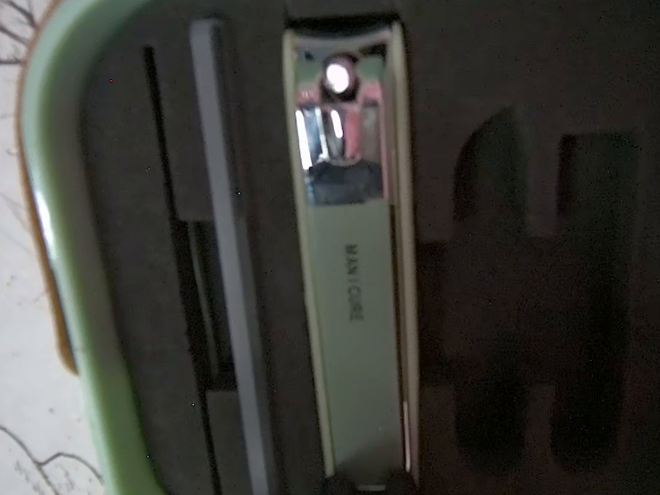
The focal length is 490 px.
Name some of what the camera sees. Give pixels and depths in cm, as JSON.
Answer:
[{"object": "nail clipper", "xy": [352, 264], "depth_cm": 8.2}, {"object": "nail file", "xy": [230, 280], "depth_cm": 8.6}]

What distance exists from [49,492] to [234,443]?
0.058 metres

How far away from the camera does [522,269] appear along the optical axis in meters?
0.083

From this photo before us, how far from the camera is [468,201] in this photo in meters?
0.081

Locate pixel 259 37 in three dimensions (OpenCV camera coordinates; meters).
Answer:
(-0.010, -0.030, 0.074)

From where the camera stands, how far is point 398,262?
8.1 centimetres

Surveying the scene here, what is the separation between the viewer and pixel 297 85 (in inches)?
2.95

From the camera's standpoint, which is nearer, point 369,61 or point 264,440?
point 369,61

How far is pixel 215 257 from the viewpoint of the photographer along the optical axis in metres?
0.087

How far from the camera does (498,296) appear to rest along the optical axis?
0.085 metres

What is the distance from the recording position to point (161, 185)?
8.3cm

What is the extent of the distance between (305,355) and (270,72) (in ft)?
0.148

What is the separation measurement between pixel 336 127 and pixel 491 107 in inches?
0.95

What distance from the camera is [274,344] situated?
8.9 cm

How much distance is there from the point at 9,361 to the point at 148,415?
0.132 feet

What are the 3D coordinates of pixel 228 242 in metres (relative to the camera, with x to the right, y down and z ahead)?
(-0.017, -0.001, 0.084)
